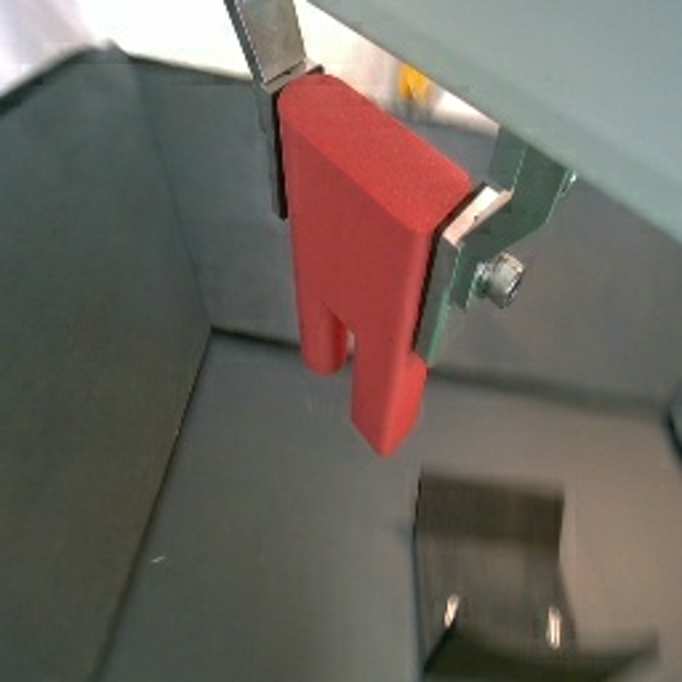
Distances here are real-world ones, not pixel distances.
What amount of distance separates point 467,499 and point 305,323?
218 millimetres

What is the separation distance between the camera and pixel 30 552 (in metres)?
0.24

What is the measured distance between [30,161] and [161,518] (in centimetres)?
22.4

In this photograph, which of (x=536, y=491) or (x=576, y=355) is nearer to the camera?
(x=536, y=491)

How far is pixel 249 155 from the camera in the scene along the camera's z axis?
437 millimetres

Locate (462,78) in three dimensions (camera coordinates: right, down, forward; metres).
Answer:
(0.022, -0.034, 0.071)

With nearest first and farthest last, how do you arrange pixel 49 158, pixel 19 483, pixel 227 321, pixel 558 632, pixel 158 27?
1. pixel 19 483
2. pixel 558 632
3. pixel 49 158
4. pixel 227 321
5. pixel 158 27

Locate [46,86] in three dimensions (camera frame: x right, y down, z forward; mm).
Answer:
(-238, -160, 343)

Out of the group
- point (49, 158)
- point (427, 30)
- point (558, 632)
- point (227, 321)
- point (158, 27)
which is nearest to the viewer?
point (427, 30)

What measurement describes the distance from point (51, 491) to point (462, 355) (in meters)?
0.37

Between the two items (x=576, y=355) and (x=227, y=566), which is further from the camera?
(x=576, y=355)

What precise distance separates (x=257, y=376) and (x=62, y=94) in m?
0.25

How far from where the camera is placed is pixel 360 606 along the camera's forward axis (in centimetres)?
30.3

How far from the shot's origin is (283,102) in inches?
5.04

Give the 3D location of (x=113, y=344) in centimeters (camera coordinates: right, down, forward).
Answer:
(-17.2, 0.1, 32.5)

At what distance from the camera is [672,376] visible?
1.499 feet

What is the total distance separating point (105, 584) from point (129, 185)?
26.0 cm

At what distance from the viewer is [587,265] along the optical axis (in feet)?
1.49

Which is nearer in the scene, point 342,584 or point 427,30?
point 427,30

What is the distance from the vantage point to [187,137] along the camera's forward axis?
17.11 inches

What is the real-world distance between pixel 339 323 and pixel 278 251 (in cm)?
27.3

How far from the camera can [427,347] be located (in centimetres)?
12.6

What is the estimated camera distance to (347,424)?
395 mm
